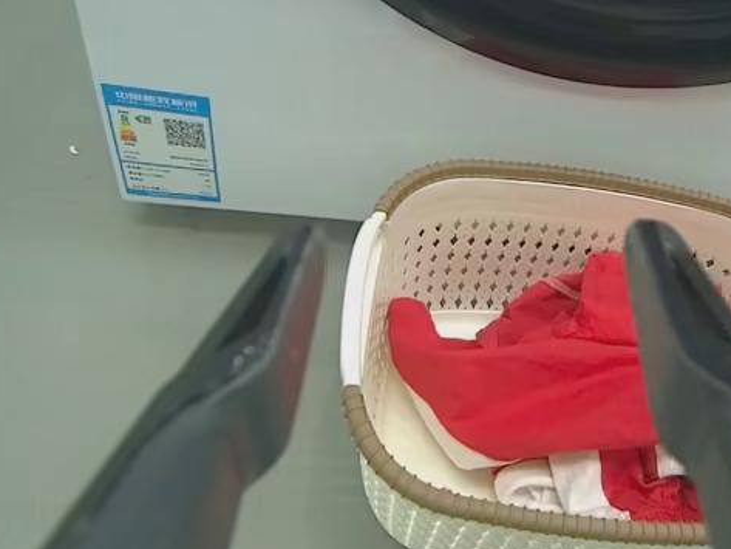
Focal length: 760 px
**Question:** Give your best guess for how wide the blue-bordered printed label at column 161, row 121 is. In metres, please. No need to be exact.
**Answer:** About 0.07 m across.

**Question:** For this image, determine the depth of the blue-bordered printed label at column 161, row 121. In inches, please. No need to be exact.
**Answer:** About 20 in from the camera.

